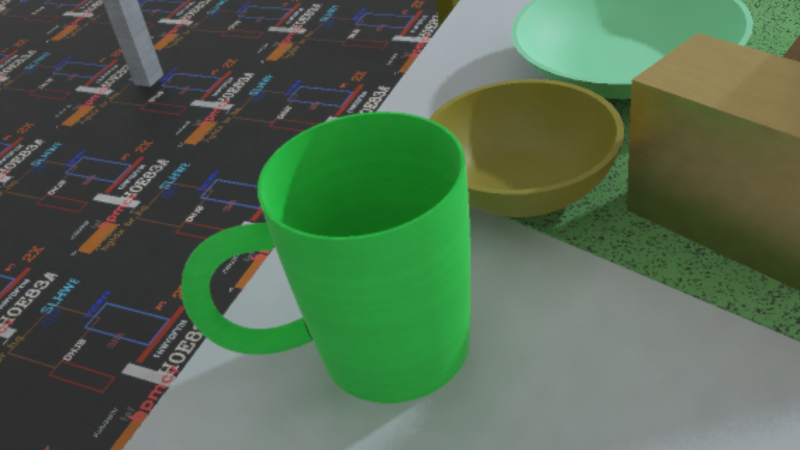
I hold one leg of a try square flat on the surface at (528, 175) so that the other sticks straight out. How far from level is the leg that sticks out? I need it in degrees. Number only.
90
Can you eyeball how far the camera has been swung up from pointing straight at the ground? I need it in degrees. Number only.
50
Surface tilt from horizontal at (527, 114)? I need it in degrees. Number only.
56
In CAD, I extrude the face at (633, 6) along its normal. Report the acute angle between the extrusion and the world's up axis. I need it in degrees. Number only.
42
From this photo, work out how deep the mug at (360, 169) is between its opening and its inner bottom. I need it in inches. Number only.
3.2
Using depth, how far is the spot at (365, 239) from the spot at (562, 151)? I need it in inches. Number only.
7.2
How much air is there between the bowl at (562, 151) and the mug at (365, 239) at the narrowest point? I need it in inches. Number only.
1.3
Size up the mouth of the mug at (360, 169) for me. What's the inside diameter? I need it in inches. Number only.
2.7
